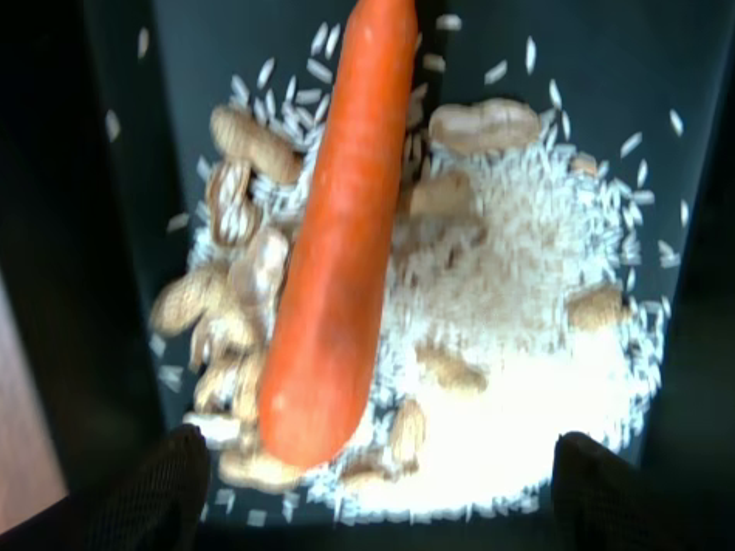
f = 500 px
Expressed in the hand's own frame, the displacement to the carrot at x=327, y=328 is one centimetre to the left, zero centimetres up and four centimetres forward.
